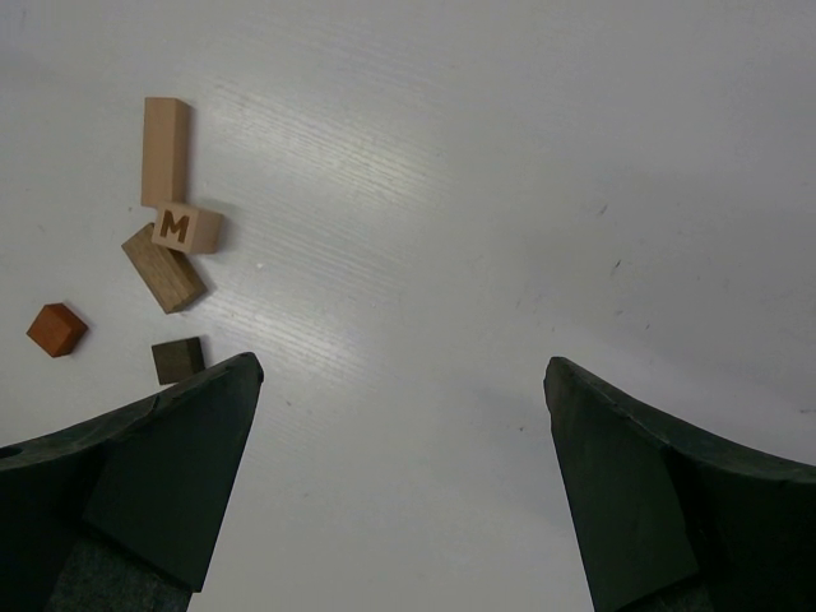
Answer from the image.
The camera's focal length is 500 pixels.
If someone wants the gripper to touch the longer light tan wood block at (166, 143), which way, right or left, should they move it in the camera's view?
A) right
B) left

B)

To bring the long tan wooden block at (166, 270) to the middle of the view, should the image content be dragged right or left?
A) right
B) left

A)

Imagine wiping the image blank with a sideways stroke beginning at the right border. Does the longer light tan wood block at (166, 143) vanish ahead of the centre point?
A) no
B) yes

A)

